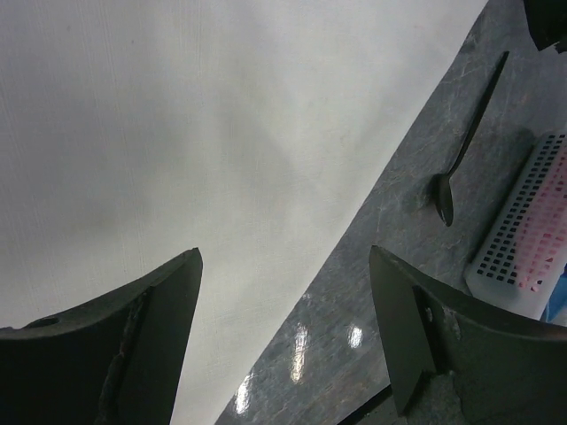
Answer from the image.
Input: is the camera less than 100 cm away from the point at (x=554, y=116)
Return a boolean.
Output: True
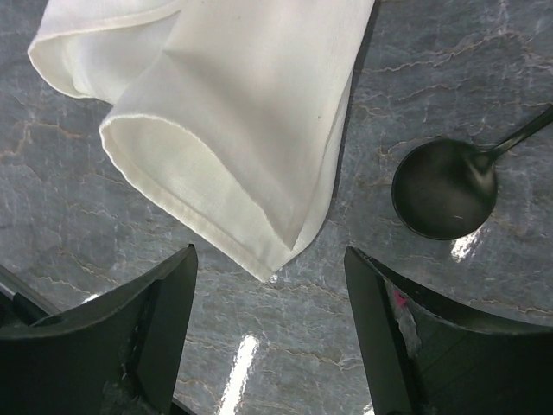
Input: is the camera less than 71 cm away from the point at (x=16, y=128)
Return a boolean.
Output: True
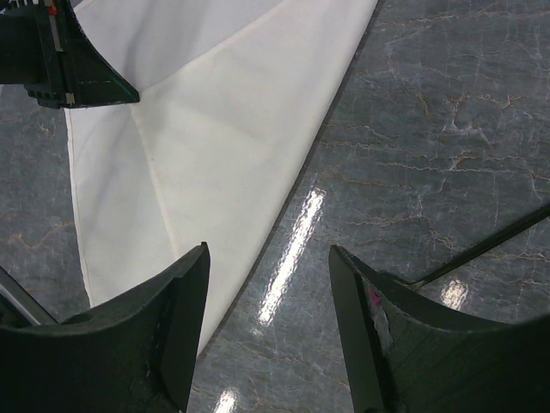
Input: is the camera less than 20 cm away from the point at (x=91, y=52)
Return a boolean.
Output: False
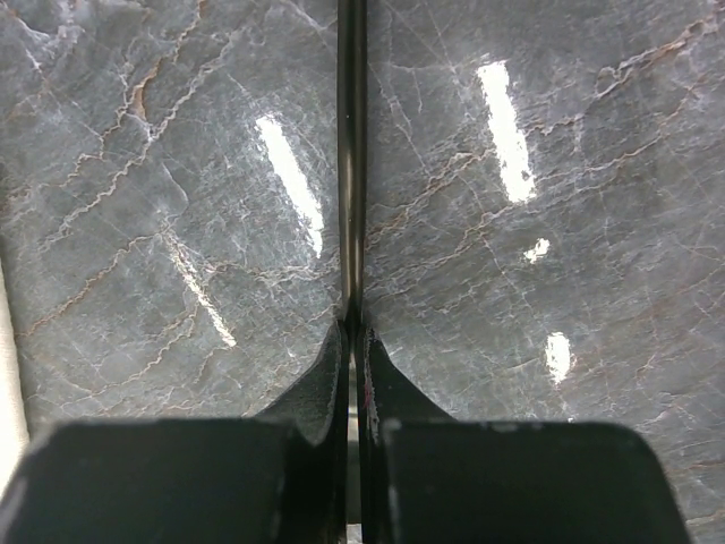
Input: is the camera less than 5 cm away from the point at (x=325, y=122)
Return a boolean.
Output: False
